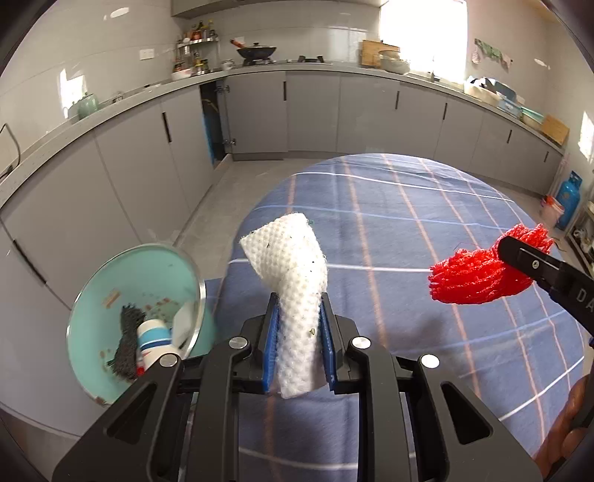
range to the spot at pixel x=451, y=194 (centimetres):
34
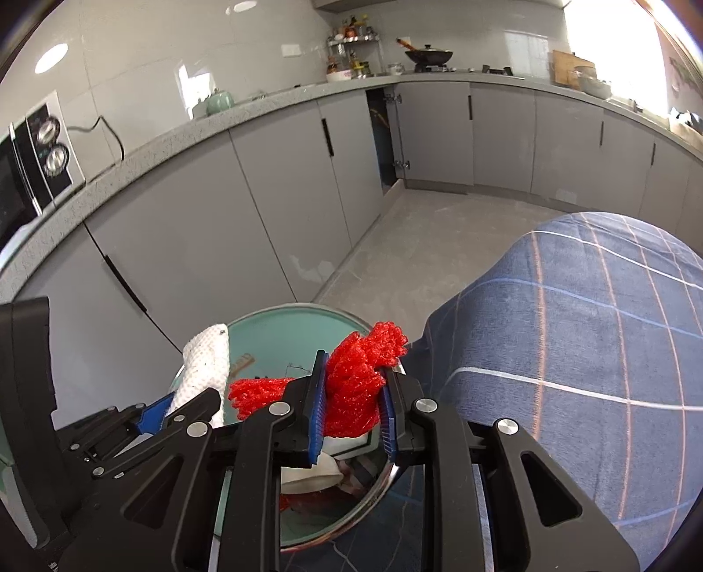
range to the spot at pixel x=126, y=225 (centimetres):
38
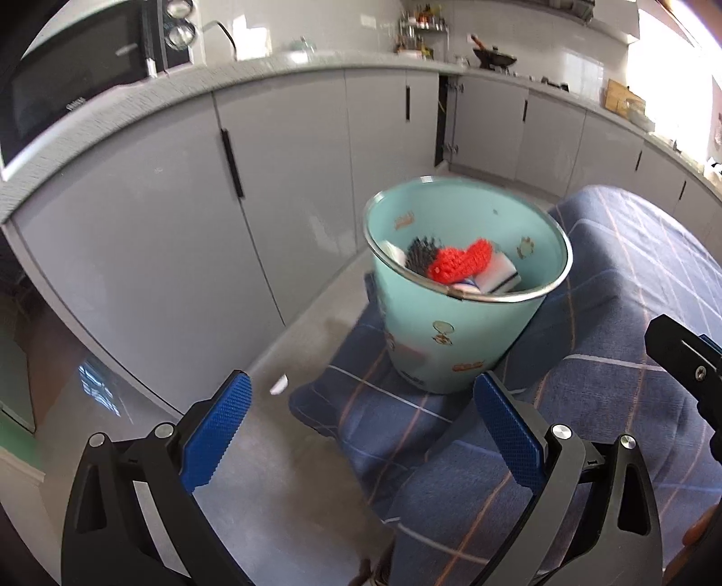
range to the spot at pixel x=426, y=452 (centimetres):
31
